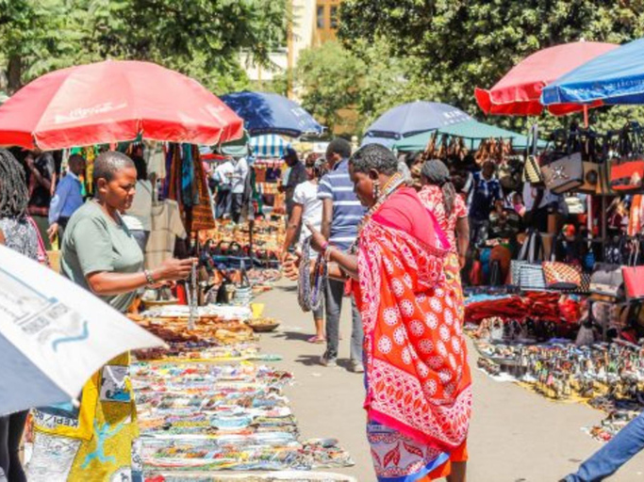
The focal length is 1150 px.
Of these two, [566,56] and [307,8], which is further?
[307,8]

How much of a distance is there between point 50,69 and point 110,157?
15493 mm

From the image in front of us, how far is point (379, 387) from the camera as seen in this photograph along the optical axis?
5060 millimetres

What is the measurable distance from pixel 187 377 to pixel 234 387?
24.8 inches

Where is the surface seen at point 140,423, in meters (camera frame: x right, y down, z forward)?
(-1.28, 1.29, 8.15)

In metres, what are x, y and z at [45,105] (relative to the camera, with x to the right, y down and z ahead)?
(-2.49, -1.22, 10.38)

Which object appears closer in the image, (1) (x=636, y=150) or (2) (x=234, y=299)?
(1) (x=636, y=150)

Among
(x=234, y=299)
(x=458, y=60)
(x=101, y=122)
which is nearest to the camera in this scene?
(x=101, y=122)

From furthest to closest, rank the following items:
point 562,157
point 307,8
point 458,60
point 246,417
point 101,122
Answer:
point 307,8
point 458,60
point 562,157
point 101,122
point 246,417

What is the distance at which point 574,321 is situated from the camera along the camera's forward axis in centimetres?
1196

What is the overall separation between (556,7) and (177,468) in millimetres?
18813

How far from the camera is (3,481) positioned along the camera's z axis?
471 cm

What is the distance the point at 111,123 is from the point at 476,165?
929 cm

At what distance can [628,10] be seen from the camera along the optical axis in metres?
24.0

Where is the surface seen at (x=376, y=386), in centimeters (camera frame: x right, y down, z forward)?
(24, 64, 506)

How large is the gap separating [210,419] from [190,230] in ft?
16.6

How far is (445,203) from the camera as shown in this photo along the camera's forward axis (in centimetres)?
989

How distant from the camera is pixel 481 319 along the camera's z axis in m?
13.1

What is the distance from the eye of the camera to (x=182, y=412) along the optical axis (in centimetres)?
854

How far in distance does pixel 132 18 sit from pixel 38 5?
1.47 metres

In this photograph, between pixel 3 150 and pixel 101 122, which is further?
pixel 101 122

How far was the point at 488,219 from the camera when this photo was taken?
17.1 m

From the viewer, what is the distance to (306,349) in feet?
37.9
